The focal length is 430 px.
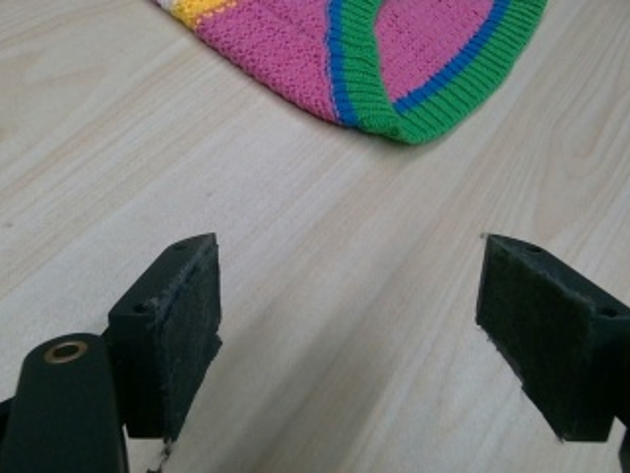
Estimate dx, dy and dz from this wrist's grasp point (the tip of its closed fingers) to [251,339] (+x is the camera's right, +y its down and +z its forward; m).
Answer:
(-0.028, 0.023, 0.012)

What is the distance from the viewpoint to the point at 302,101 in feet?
0.540

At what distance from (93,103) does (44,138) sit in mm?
21

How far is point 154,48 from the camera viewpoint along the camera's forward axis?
0.555ft

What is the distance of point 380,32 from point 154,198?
0.128m

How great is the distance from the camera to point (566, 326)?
7.1 cm

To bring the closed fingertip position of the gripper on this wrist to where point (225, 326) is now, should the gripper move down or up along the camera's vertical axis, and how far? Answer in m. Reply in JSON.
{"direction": "down", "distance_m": 0.019}

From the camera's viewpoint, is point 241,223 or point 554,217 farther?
point 554,217

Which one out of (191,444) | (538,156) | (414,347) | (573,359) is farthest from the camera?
(538,156)

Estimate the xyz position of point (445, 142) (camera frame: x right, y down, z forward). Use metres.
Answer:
(0.053, -0.038, 0.174)

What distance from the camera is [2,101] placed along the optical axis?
14.6cm

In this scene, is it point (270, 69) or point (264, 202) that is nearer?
point (264, 202)

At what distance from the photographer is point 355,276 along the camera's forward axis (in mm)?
140

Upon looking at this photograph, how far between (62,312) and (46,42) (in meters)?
0.108

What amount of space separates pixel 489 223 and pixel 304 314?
0.079 m

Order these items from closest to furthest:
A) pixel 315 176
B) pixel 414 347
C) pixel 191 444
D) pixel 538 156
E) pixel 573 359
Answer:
pixel 573 359 < pixel 191 444 < pixel 414 347 < pixel 315 176 < pixel 538 156

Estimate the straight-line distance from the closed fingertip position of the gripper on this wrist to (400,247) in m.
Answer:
0.041

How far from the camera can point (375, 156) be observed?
0.539ft

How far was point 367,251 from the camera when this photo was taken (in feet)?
0.477

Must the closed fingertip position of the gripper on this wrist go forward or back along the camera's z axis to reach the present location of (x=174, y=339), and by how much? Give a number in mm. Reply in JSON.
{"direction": "back", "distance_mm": 44}

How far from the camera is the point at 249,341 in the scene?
0.125 meters

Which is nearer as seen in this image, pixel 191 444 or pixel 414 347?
pixel 191 444

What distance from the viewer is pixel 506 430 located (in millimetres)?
126

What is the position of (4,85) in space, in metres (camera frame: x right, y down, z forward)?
(-0.109, -0.053, 0.149)

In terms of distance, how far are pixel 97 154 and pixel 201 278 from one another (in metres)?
0.087

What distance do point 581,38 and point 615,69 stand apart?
0.080 feet

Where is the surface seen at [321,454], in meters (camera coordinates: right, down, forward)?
(0.002, 0.059, 0.115)
